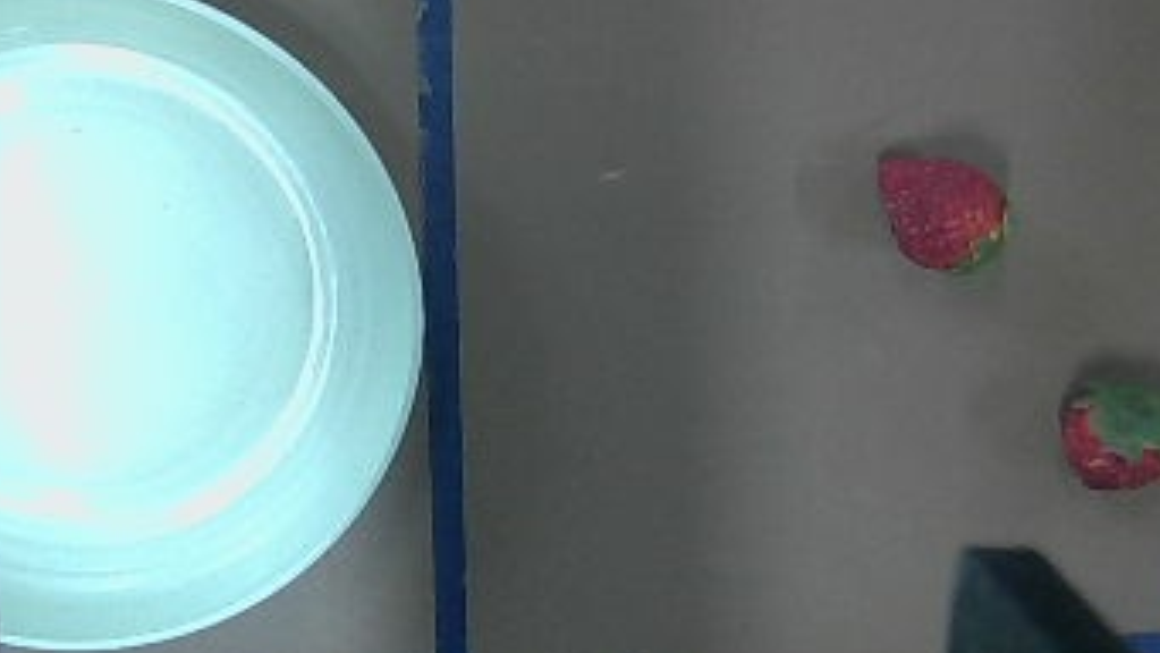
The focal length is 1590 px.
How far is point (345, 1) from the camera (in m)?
0.447
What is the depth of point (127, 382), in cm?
46.6
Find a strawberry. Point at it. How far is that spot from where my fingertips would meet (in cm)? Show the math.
Where the fingertips would meet: pixel (468, 594), depth: about 15.9 cm
Strawberry: pixel (943, 205), depth: about 44.1 cm
Forward = object depth - fingertip depth = 44.1 - 15.9 = 28.2 cm
Right of the fingertips: about 15.2 cm
Down from the fingertips: about -3.9 cm
Total distance = sqrt(forward^2 + right^2 + down^2) = sqrt(28.2^2 + 15.2^2 + (-3.9)^2) = 32.3 cm
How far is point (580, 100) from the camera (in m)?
0.456
